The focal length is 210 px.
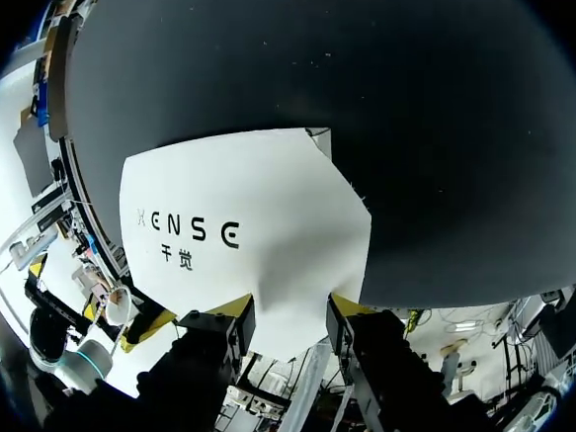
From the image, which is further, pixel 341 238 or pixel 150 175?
pixel 150 175

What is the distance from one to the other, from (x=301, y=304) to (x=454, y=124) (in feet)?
0.479

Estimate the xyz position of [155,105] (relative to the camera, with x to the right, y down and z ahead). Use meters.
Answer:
(-0.144, -0.121, 0.169)

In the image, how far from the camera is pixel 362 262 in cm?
10.5

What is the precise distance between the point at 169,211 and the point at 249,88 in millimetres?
107

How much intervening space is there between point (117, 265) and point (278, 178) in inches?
54.54

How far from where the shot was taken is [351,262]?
0.105 metres

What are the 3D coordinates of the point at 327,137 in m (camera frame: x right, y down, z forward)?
(0.024, -0.048, 0.120)

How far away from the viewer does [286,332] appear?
0.384 feet

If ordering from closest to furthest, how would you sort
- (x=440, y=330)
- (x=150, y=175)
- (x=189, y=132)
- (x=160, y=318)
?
(x=150, y=175)
(x=189, y=132)
(x=440, y=330)
(x=160, y=318)

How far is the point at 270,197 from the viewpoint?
107 mm

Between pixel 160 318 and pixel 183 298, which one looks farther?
pixel 160 318

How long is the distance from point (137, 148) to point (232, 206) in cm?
21.0

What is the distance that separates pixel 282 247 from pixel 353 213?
0.134ft

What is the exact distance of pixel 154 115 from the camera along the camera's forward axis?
6.91 inches

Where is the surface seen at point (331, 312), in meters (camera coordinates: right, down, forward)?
(0.022, 0.048, 0.094)

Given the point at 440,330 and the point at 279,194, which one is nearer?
the point at 279,194

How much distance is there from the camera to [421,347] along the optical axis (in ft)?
3.953

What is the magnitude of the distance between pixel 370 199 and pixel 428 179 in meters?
0.043

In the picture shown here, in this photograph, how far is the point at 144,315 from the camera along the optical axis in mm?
1709

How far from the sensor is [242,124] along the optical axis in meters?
0.146

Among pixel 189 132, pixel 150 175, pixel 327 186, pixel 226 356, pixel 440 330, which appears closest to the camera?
pixel 226 356

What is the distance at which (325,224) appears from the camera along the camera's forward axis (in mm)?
102
